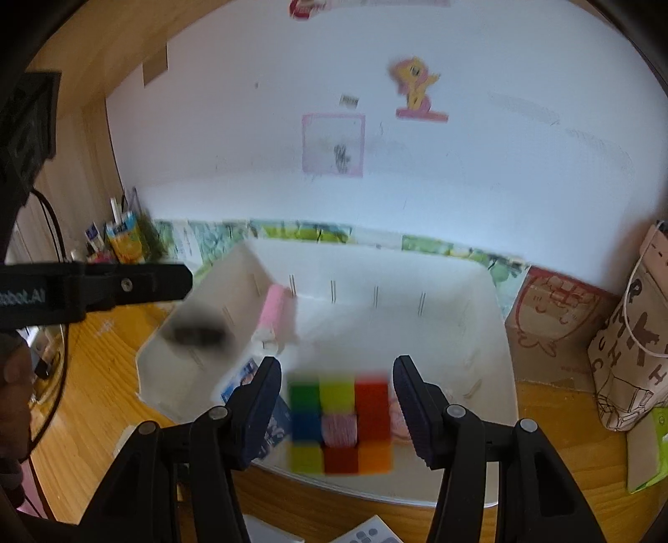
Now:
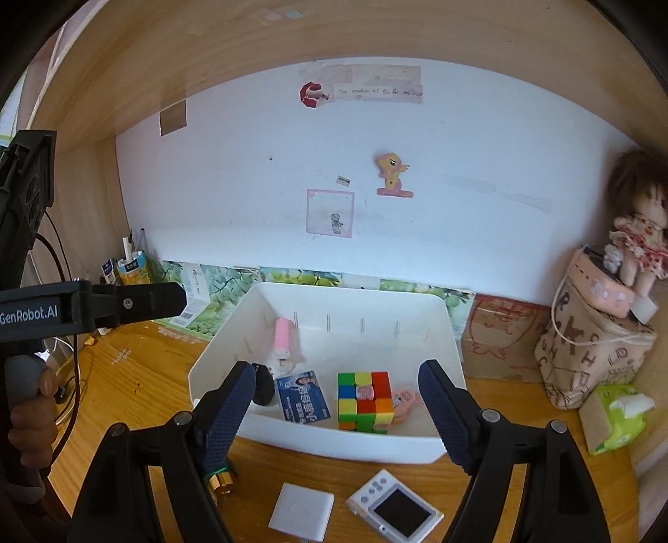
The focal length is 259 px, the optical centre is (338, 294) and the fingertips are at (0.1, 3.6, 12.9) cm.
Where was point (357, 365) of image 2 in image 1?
[363, 352]
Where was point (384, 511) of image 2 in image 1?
out of view
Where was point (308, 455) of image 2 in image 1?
[280, 475]
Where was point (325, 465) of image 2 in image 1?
[301, 493]
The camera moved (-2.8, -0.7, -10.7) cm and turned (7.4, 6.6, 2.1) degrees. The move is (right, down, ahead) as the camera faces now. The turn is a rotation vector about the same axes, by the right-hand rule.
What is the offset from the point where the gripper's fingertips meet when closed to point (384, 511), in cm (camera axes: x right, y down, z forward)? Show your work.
Same point in image 1: out of view, so can't triangulate
Depth by eye ≈ 18.2 cm
Right of the camera ≈ 4.5 cm
Down from the camera ≈ 21.1 cm
From the fingertips = (right, down, depth) - fingertips = (4.5, 21.1, 18.2) - (0.1, 3.6, 12.9) = (4.4, 17.5, 5.3) cm
Between the fingers? no
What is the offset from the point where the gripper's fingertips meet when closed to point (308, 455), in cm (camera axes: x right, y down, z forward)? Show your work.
Same point in image 1: (280, 475)
Lens distortion: too large to triangulate
Depth by eye ≈ 26.2 cm
Right of the camera ≈ -3.5 cm
Down from the camera ≈ 19.0 cm
From the fingertips = (right, down, depth) - fingertips = (-3.5, 19.0, 26.2) - (0.1, 3.6, 12.9) = (-3.6, 15.4, 13.3) cm
Between the fingers? no
